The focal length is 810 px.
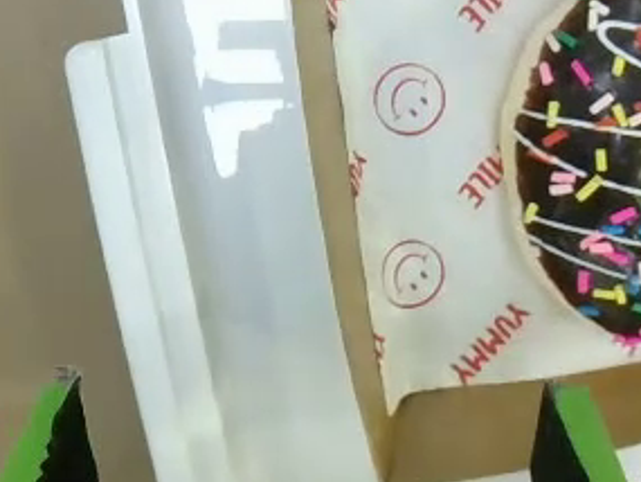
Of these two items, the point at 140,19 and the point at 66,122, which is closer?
the point at 140,19

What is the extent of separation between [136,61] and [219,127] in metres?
0.03

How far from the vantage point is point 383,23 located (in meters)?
0.19

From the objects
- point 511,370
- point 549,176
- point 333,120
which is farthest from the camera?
point 511,370

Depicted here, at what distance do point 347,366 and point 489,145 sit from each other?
0.223ft

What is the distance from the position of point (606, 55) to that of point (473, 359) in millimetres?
90

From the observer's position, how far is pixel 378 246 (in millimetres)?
207

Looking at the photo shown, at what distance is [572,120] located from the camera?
166 mm

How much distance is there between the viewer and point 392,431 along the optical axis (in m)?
0.21

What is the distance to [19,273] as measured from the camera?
0.715 feet

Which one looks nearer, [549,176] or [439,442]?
[549,176]

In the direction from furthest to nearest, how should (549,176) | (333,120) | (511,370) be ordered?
(511,370)
(333,120)
(549,176)

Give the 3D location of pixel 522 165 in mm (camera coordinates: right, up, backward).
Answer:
(45, 16, -176)

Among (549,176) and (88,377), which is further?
(88,377)

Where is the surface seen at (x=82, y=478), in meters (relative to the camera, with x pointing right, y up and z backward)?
(-0.040, -0.041, -0.133)

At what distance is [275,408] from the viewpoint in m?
0.21

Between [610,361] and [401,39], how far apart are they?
104mm

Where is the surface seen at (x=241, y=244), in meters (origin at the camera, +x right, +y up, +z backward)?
(-0.020, -0.001, -0.204)

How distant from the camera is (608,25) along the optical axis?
164 mm

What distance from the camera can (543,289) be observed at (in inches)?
8.35

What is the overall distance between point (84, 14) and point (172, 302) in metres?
0.08

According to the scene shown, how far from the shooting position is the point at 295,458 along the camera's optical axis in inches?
8.62
